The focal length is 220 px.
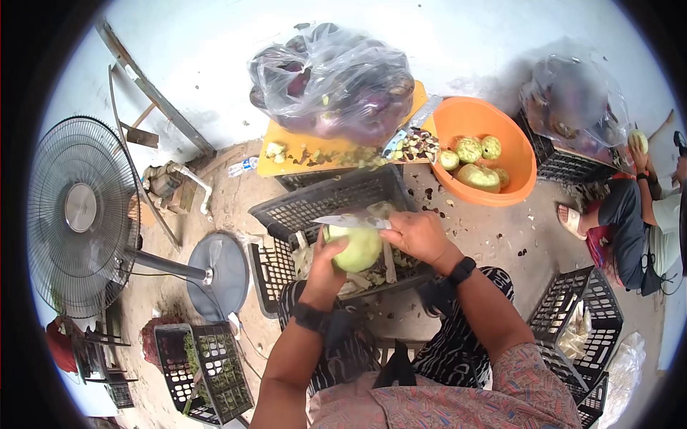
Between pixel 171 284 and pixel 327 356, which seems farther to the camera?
pixel 171 284

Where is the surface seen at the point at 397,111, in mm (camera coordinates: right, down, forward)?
(98, -335, 567)

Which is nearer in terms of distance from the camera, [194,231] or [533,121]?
[533,121]

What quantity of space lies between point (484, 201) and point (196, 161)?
1.630 meters

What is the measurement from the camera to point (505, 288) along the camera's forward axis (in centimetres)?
31.5

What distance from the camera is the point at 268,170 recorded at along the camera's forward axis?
0.646m

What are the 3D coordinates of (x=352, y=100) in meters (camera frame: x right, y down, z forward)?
(-0.024, -0.282, 0.432)

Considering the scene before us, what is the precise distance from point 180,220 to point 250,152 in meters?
0.606

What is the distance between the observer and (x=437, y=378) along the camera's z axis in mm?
328

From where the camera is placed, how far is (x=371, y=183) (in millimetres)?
682

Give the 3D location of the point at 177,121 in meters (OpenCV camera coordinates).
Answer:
(-0.972, -0.554, 0.737)

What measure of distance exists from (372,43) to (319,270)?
22.23 inches

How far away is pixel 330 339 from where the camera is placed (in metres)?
0.327

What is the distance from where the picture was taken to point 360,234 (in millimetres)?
331

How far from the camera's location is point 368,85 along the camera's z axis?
432mm

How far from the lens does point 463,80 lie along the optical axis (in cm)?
75.1

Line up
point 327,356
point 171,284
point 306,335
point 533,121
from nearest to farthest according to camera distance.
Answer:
point 306,335 < point 327,356 < point 533,121 < point 171,284

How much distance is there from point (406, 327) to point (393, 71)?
0.804 meters

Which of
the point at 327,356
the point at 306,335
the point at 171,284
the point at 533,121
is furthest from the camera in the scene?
the point at 171,284

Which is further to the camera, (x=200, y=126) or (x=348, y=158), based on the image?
(x=200, y=126)

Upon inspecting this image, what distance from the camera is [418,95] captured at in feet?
2.187

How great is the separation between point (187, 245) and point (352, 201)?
952 millimetres

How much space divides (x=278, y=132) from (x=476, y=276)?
0.746 meters
